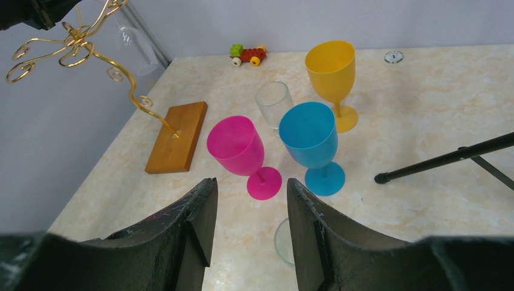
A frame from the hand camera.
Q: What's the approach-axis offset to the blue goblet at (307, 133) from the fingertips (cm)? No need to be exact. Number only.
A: 21
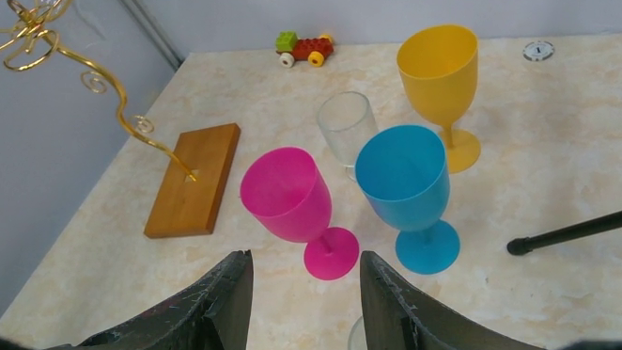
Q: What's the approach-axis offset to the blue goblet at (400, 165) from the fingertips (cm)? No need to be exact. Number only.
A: 21
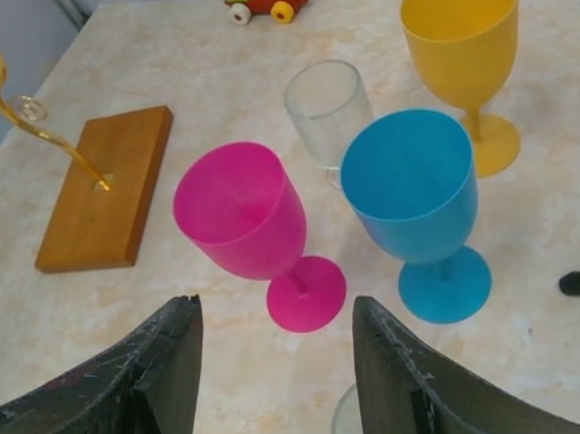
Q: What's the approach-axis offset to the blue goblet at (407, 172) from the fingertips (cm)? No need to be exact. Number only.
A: 21
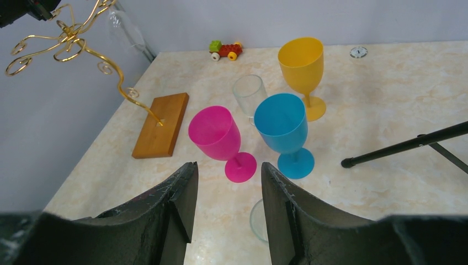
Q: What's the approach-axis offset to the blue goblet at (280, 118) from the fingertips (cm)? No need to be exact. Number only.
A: 21
